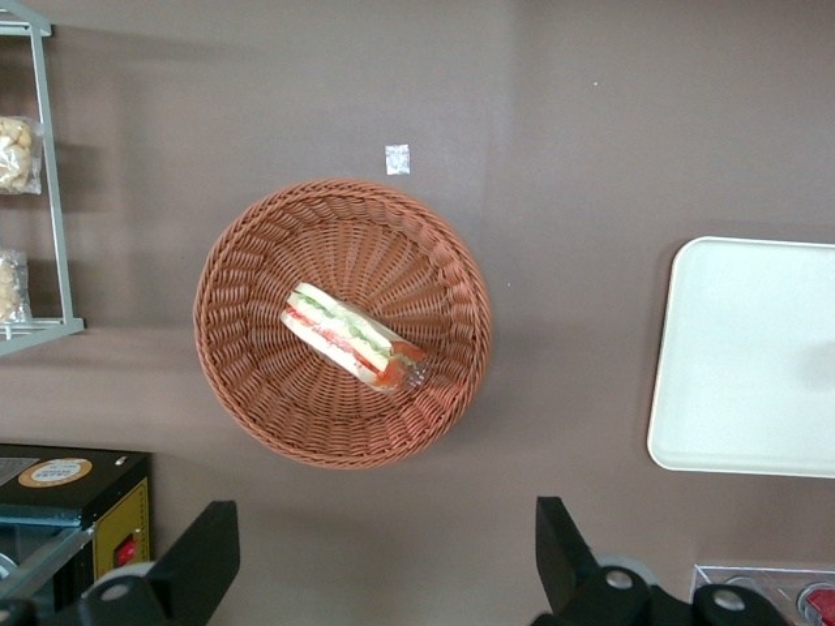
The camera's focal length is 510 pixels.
Query: How much jaw opening does the sandwich require?
Result: 5.2 cm
Query: Where in the image can you see the basket?
Result: x=247, y=391
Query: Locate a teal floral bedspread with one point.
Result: No teal floral bedspread visible
